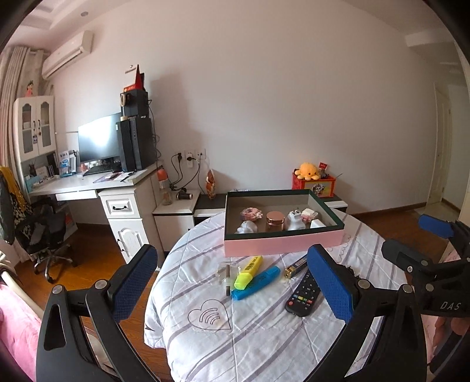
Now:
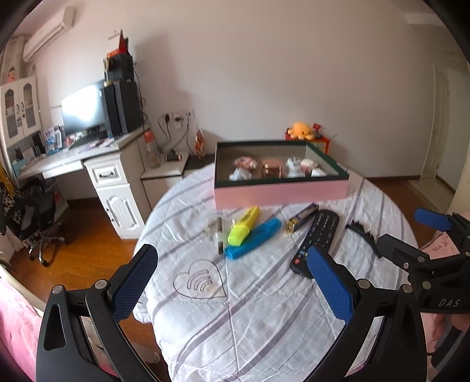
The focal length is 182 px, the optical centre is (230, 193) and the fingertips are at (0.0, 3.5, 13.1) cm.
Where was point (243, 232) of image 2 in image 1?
[247, 279]
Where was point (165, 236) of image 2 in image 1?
[181, 278]
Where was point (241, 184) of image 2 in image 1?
[248, 238]
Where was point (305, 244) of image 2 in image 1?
[299, 289]
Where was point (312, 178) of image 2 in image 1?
[311, 229]
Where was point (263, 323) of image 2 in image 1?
[259, 349]
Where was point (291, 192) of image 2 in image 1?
[291, 242]
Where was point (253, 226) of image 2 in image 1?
[256, 273]
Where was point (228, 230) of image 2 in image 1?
[235, 276]
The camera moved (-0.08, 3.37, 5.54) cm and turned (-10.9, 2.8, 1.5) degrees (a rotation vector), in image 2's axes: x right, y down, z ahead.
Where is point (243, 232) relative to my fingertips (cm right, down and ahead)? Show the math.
In image 1: (247, 279)
Lens distortion: small
With the camera's turn undone = (247, 279) rotated by (10.9, -2.8, -1.5) degrees = (239, 239)
Parallax in y = 239 - 232 = 7 px, too small to triangulate
Depth ≈ 24.5 cm
Right of the camera ≈ 1.7 cm
Down from the camera ≈ 5.4 cm
Offset = (right, down, depth) - fingertips = (1.7, 5.4, 24.5) - (0.0, 3.5, 13.1) = (1.7, 1.9, 11.4) cm
Between the fingers? no
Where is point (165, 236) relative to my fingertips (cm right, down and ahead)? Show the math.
In image 1: (181, 278)
Lens distortion: too large to triangulate
Depth ≈ 27.5 cm
Right of the camera ≈ -10.5 cm
Down from the camera ≈ 7.0 cm
Offset = (right, down, depth) - fingertips = (-10.5, 7.0, 27.5) - (0.0, 3.5, 13.1) = (-10.5, 3.5, 14.4) cm
Between the fingers? no
